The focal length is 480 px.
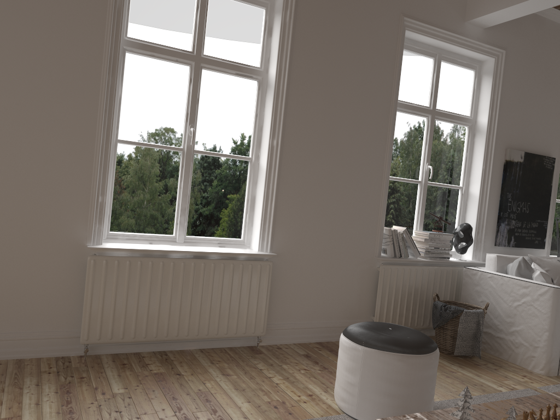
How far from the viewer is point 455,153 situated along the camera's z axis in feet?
14.8

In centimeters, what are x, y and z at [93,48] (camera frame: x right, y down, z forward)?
(-110, -95, 285)

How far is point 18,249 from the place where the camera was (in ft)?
9.02

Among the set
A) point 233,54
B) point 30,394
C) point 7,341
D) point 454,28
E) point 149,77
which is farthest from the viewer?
point 454,28

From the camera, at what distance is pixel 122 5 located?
2.94 m

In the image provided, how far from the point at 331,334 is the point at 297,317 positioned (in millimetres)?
341

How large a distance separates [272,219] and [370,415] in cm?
152

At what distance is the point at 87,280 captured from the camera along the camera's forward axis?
113 inches

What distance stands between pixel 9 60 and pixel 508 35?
4045 millimetres

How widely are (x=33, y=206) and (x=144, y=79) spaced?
42.3 inches

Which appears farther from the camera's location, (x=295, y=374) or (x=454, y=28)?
(x=454, y=28)

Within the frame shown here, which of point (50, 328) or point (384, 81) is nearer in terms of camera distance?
point (50, 328)

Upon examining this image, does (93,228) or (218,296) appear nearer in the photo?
(93,228)

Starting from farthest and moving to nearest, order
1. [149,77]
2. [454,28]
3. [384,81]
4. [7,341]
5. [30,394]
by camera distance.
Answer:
[454,28] → [384,81] → [149,77] → [7,341] → [30,394]

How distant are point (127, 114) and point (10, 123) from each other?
71cm

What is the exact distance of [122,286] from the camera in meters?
2.95

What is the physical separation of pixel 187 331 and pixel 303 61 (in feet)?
6.67

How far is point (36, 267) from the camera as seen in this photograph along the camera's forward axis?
2.80 meters

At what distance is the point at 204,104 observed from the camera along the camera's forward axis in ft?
11.1

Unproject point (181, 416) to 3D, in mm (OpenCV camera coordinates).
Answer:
(-465, 972, 2284)

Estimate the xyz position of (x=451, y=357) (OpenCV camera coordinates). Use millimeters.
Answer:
(1292, 1110, 3654)

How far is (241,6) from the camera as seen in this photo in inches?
136

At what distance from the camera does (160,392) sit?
252 centimetres
